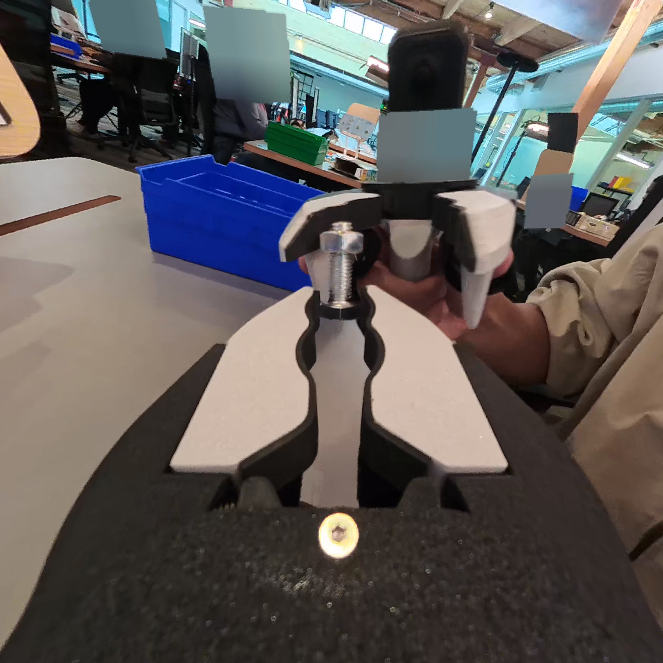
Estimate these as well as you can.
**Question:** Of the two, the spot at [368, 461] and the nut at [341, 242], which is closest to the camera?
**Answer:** Between the spot at [368, 461] and the nut at [341, 242], the one more in the foreground is the spot at [368, 461].

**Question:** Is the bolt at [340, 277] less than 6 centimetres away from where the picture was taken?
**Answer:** No.

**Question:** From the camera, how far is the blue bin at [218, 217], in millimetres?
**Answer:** The blue bin at [218, 217] is at a depth of 381 millimetres.

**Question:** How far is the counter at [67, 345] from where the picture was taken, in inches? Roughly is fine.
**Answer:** From the viewpoint of this photo, the counter at [67, 345] is 10 inches away.

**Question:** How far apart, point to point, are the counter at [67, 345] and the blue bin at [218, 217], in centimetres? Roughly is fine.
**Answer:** The blue bin at [218, 217] lies at a distance from the counter at [67, 345] of about 20 centimetres.

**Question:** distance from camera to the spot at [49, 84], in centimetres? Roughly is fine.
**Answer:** The distance from the camera to the spot at [49, 84] is 206 centimetres.

